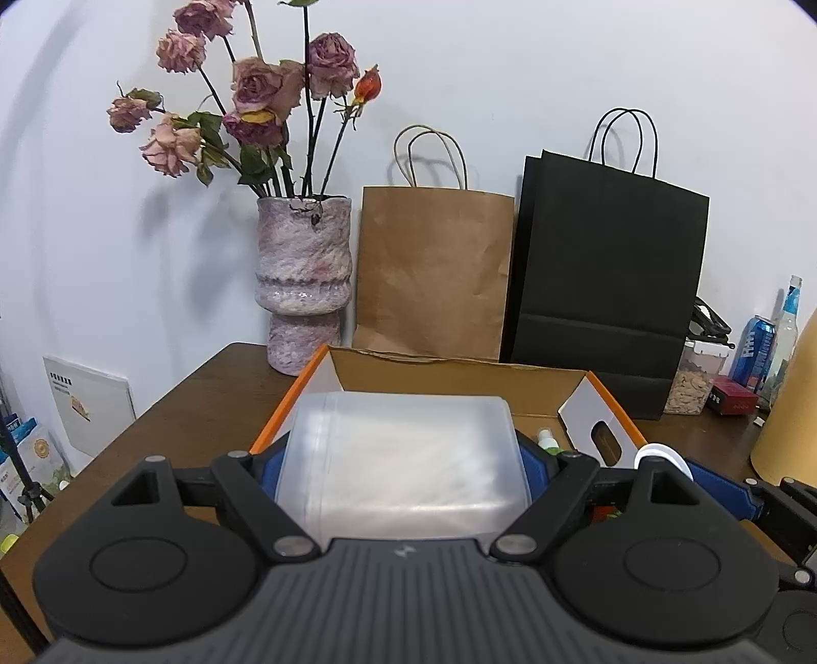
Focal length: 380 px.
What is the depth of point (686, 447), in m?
0.39
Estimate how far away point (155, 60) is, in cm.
44.2
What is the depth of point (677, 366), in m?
0.43
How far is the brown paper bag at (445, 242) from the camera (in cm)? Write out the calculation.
Actual size ~ 20.2 cm
Opposite edges: (360, 234), (511, 249)
Size in pixels = sqrt((511 - 360)**2 + (249 - 234)**2) = 152 px
Distance from the camera = focal length * actual size / size in pixels = 380 * 20.2 / 152 = 50.5 cm
